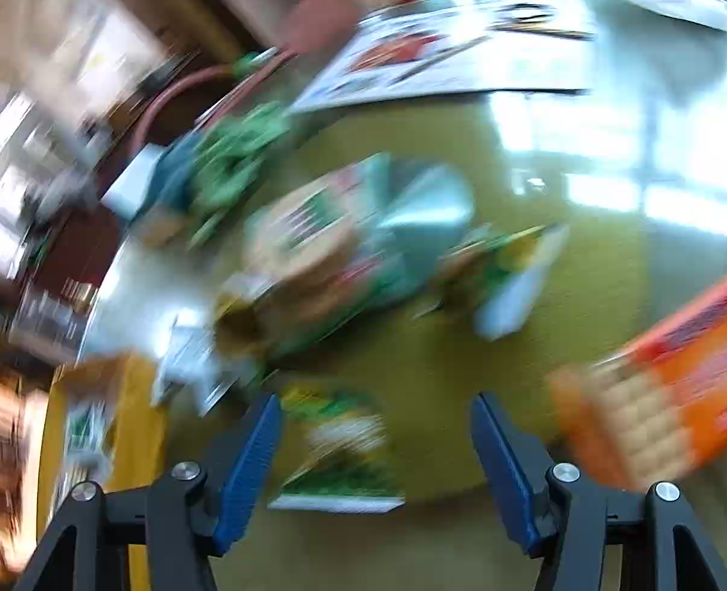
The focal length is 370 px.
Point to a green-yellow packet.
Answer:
(343, 457)

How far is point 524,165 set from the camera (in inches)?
8.14

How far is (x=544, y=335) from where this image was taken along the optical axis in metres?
0.160

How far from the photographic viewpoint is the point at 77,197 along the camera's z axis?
972mm

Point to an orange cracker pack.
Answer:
[696,372]

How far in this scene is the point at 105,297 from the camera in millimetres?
450

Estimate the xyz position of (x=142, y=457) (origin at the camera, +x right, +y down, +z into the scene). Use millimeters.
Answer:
(-154, 111, 206)

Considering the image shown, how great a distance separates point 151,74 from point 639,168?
154.4 centimetres

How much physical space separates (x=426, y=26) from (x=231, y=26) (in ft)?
4.778

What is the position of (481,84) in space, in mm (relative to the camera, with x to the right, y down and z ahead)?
(96, -174, 259)

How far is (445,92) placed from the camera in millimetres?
275

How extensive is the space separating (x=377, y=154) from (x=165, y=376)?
22.8cm

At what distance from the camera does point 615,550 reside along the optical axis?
10.9 cm

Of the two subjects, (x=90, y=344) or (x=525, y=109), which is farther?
(x=90, y=344)

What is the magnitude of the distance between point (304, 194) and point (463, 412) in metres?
0.157

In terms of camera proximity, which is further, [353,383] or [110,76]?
[110,76]

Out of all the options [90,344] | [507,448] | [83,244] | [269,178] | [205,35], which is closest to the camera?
[507,448]

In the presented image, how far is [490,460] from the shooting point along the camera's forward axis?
89 mm

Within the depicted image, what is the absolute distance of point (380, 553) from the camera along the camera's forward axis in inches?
6.34
